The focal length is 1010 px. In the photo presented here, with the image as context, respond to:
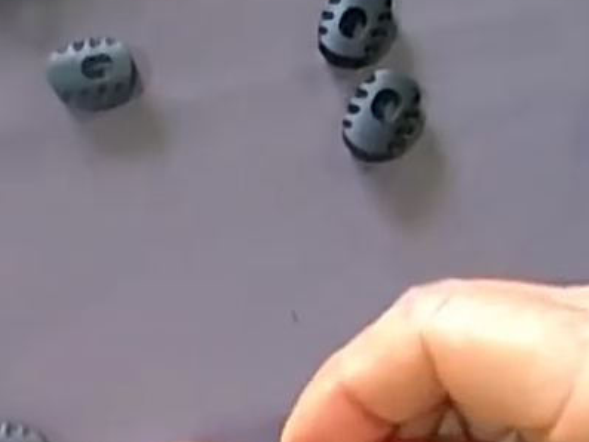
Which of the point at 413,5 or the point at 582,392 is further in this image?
the point at 413,5

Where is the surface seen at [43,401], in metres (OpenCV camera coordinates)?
(-0.065, 0.047, 0.253)

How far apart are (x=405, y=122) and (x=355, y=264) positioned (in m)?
0.04

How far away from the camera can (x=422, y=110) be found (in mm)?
263

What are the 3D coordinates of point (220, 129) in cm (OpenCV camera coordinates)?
(-2.0, -2.4, 26.2)

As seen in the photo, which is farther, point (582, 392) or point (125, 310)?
point (125, 310)

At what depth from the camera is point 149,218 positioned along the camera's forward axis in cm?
26.1

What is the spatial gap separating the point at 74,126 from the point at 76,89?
1.1 cm

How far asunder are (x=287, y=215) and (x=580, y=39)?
0.09 metres

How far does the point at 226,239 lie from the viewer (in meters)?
0.26

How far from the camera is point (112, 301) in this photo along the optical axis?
259mm

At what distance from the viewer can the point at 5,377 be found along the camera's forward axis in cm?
25.3

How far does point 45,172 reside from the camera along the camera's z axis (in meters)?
0.26

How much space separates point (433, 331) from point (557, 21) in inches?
4.73

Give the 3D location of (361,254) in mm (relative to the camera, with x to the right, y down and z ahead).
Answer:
(17, 9, 259)

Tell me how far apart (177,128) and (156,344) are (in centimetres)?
5.7

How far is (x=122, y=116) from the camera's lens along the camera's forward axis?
0.26m

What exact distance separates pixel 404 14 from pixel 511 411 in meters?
0.13

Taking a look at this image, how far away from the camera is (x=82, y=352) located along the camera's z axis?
25.7cm

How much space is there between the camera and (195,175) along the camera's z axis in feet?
0.86

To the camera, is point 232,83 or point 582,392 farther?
point 232,83
